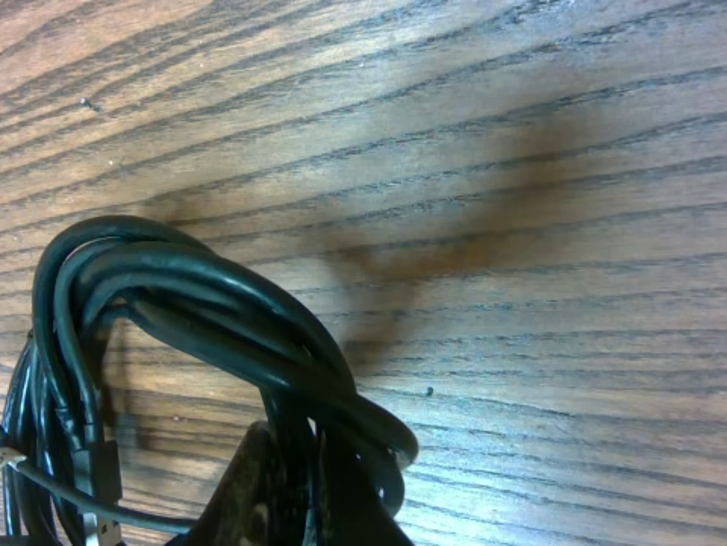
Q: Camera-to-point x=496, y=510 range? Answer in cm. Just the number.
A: 13.8
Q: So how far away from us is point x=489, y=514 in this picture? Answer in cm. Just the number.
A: 13.9
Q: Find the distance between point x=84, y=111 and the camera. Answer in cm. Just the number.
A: 13.2
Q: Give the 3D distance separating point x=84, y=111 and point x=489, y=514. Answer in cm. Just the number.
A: 16.1
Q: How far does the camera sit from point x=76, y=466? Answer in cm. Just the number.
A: 14.3
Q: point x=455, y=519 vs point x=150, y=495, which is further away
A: point x=150, y=495
